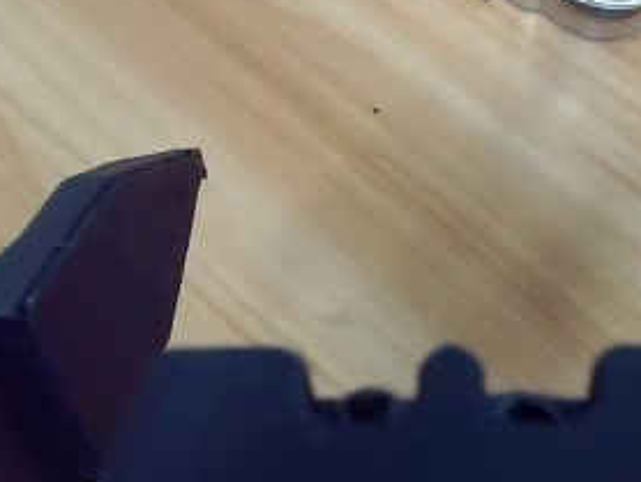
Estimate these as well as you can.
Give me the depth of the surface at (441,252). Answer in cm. 27.7 centimetres
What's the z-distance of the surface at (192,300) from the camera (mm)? 293 millimetres
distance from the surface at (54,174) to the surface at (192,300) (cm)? 8.7 centimetres
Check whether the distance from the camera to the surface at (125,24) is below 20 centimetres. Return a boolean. false
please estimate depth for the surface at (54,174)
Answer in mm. 321 millimetres
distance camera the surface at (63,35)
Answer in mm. 340 millimetres
